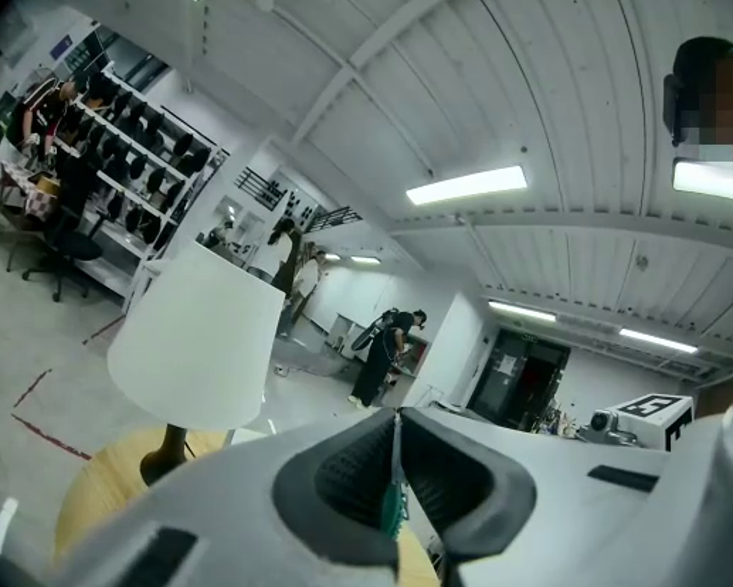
For this image, determine the depth of the spot at pixel <348, 125>.
[1] 2.2 m
[2] 0.5 m
[3] 0.2 m
[4] 1.0 m
1

The spot at pixel <399, 230> closer than 2.6 m to the lens?
[1] No
[2] Yes
1

The spot at pixel <240, 431> or the spot at pixel <471, 319>: which one is farther away from the camera?
[1] the spot at pixel <240, 431>
[2] the spot at pixel <471, 319>
2

Looking at this photo, what's the depth of the spot at pixel <418, 335>?
[1] 3.8 m
[2] 2.1 m
1

What's the distance to the spot at pixel <508, 420> from the camera position?
[1] 3.9 m
[2] 17.2 m
[3] 8.2 m
1

Range to the spot at pixel <546, 258>?
[1] 1.1 m
[2] 2.3 m
[3] 1.6 m
2

What distance is there between the spot at pixel <546, 258> and the spot at pixel <348, 125>?
[1] 6.4 m
[2] 13.6 m
[3] 3.0 m
[4] 28.7 m
3

Measure the straight-line distance from the spot at pixel <399, 230> to the spot at pixel <471, 319>.
[1] 2.4 m
[2] 1.4 m
[3] 0.8 m
1

